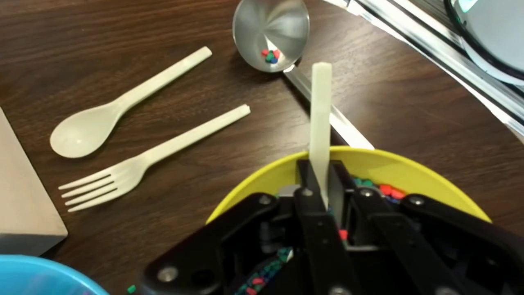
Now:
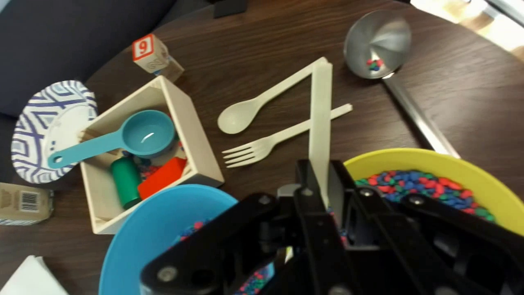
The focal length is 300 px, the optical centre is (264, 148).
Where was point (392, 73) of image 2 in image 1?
[293, 66]
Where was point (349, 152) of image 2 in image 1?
[253, 167]
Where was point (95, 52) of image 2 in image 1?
out of view
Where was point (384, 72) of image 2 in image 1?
[284, 65]
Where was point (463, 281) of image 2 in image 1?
on the gripper
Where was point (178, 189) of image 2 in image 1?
out of view
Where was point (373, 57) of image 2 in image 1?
[269, 46]
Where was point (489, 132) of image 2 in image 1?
[403, 129]
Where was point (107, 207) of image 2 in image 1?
out of view
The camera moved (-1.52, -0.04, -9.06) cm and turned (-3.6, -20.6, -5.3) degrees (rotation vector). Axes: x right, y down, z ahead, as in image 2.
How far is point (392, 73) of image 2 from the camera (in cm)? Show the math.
Match in image 1: (293, 66)
Lens distortion: small
Without the rotation = (293, 66) rotated by (3.6, 20.6, 5.3) degrees = (423, 43)
Shift in x = 423 - 392 = 31 px
Pixels from centre = 423 - 264 = 159 px
Depth = (focal length · move right - pixels from centre · move ahead) / shift = (300 · (-1.52) - 159 · (-9.06)) / 31 = (-456 - (-1440.54)) / 31 = 984.54 / 31 = 31.8 cm
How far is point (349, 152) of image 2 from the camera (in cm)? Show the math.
Match in image 1: (253, 167)
Lens distortion: small
Without the rotation = (253, 167) rotated by (3.6, 20.6, 5.3) degrees = (363, 153)
Shift in x = 363 - 349 = 14 px
Pixels from centre = 363 - 264 = 99 px
Depth = (focal length · move right - pixels from centre · move ahead) / shift = (300 · (-1.52) - 99 · (-9.06)) / 14 = (-456 - (-896.94)) / 14 = 440.94 / 14 = 31.5 cm
